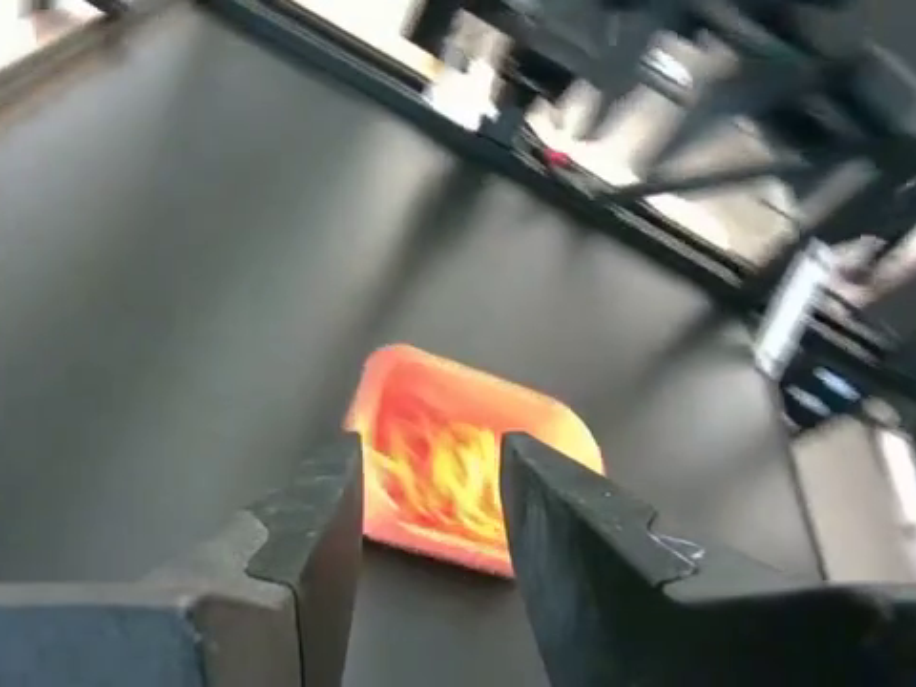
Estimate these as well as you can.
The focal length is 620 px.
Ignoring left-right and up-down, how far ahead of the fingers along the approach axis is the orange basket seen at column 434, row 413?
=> The forward offset of the orange basket seen at column 434, row 413 from the gripper's fingertips along the gripper's axis is 10.3in.
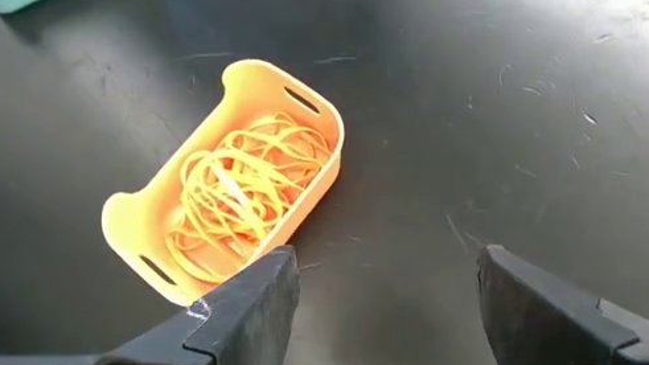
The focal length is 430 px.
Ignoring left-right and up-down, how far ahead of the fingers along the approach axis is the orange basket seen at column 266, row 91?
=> The forward offset of the orange basket seen at column 266, row 91 from the gripper's fingertips along the gripper's axis is 9.0in.
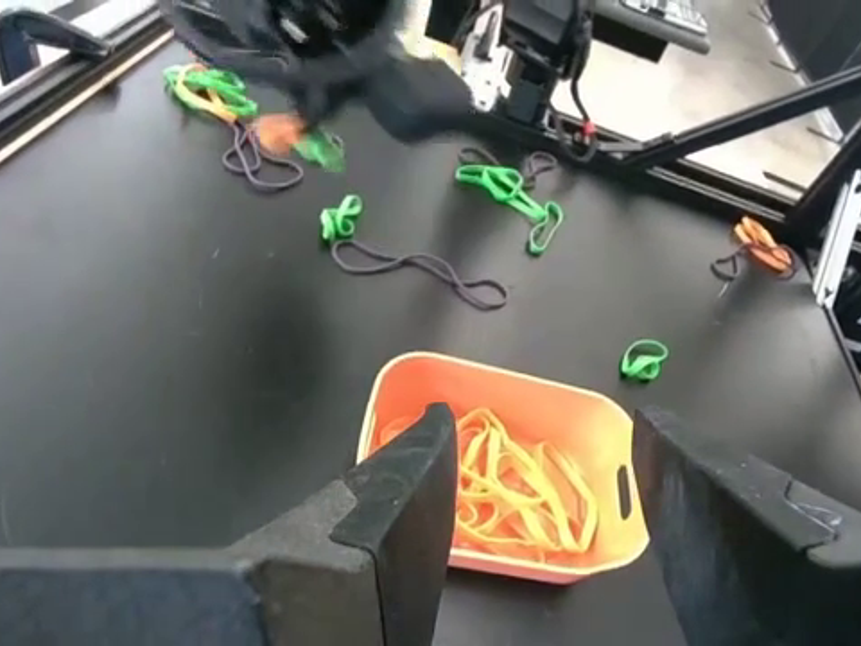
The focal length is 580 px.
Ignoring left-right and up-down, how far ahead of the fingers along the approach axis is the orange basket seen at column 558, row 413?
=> The forward offset of the orange basket seen at column 558, row 413 from the gripper's fingertips along the gripper's axis is 8.4in.
